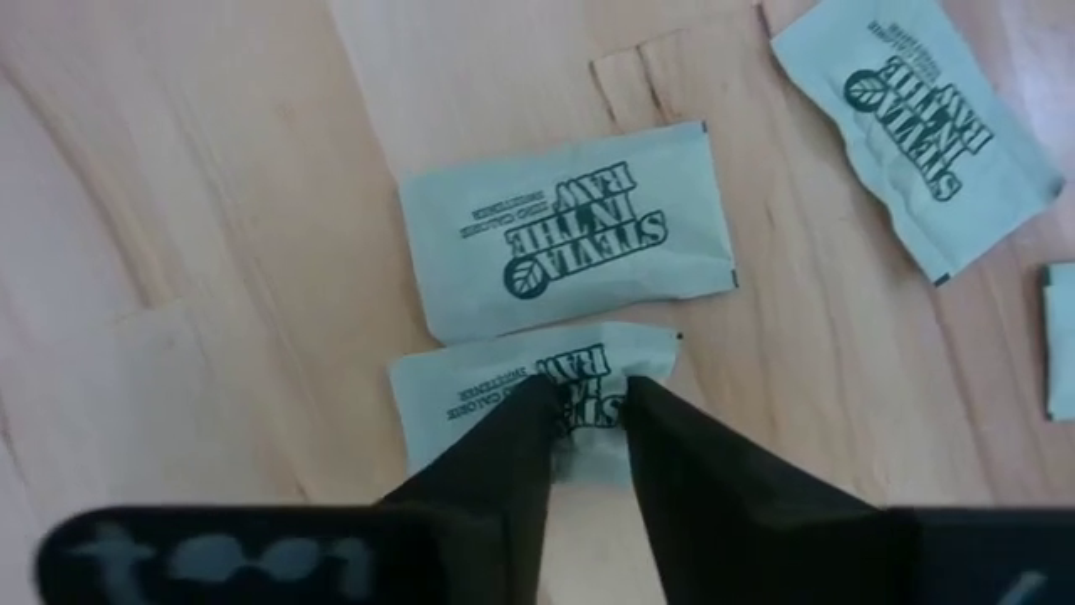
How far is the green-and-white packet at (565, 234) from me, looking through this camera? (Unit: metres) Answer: Approx. 0.095 m.
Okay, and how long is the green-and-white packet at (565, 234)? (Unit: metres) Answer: Approx. 0.055 m.
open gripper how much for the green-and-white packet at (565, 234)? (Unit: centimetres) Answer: Approx. 2.9 cm.
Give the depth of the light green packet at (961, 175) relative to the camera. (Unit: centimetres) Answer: Approx. 10.2 cm.
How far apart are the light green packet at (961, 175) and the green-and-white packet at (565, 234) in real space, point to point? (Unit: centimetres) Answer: Approx. 7.7 cm.
